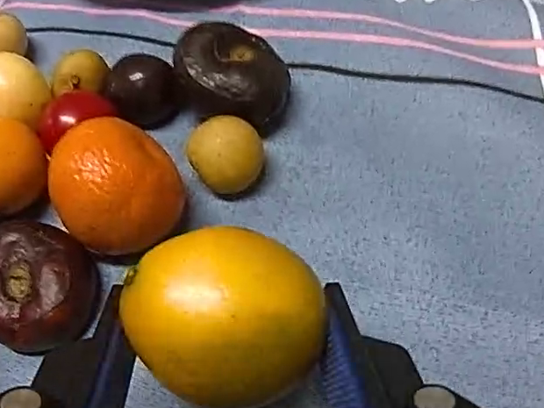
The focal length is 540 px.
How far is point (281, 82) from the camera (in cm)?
19.6
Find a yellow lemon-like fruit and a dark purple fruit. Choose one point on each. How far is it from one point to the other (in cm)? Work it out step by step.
Yellow lemon-like fruit: pixel (221, 318), depth ≈ 9.5 cm
Dark purple fruit: pixel (29, 282), depth ≈ 15.1 cm
Offset in the image plane ≈ 5.9 cm
Depth offset = 15.1 - 9.5 = 5.6 cm
Total distance = √(offset in the image plane² + depth offset²) = √(5.9² + 5.6²) = 8.1 cm
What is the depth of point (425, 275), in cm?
15.3
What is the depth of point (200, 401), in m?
0.100
